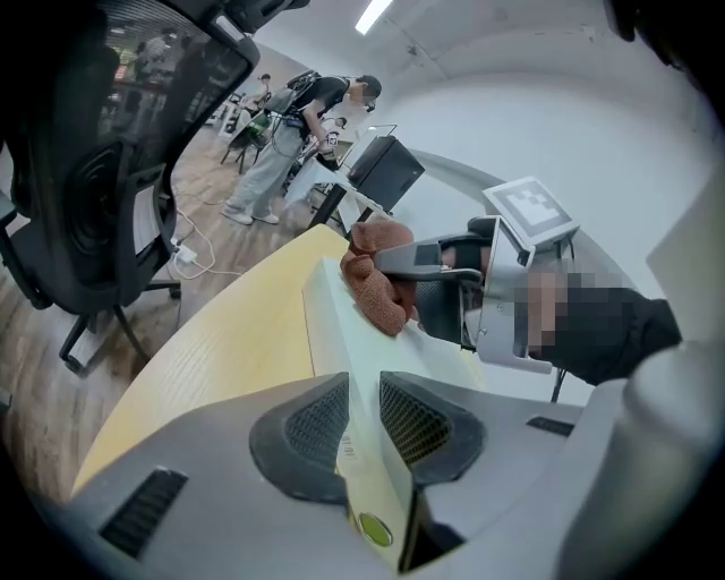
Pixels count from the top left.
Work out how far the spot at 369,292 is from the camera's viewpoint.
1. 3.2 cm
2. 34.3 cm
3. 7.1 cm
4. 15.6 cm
4

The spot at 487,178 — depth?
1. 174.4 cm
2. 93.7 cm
2

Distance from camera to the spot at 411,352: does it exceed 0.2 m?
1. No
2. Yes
1

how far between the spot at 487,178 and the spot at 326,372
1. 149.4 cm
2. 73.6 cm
1

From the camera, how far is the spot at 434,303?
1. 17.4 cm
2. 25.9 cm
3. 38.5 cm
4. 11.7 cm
1

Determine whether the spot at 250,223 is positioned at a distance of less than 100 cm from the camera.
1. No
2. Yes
1

